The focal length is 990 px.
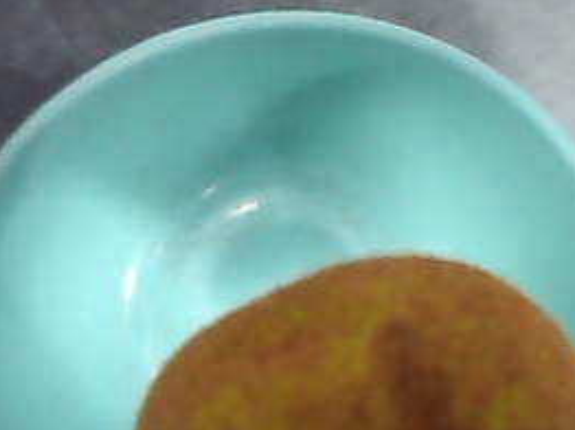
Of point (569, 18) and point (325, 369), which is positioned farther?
point (569, 18)

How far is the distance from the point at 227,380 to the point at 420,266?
23 mm

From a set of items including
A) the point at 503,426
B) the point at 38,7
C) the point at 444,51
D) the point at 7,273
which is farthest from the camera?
the point at 38,7

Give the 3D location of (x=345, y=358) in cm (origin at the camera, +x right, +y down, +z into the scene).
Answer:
(0.5, 1.3, 9.3)

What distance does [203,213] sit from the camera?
21.8cm

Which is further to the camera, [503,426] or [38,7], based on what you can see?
[38,7]

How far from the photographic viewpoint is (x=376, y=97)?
0.19m

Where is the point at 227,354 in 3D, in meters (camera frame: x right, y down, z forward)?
(-0.006, 0.014, 0.098)

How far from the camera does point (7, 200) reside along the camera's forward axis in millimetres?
182

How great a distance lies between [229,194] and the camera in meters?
0.22

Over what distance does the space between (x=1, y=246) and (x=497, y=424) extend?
0.399 ft

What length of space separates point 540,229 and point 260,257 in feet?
0.21

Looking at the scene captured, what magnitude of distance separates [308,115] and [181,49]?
3.6 cm

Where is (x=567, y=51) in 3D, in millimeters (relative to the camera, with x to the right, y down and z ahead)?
(63, -37, 221)

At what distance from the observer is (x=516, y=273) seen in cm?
19.8

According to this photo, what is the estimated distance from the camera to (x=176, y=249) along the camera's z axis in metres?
0.22

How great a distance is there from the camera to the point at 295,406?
0.09 meters

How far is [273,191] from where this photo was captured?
21.9cm

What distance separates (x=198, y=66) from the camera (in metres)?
0.18

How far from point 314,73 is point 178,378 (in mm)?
94

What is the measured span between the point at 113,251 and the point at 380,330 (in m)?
0.13

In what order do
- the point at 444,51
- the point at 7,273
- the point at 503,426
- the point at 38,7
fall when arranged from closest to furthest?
the point at 503,426 < the point at 444,51 < the point at 7,273 < the point at 38,7

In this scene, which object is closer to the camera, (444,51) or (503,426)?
(503,426)
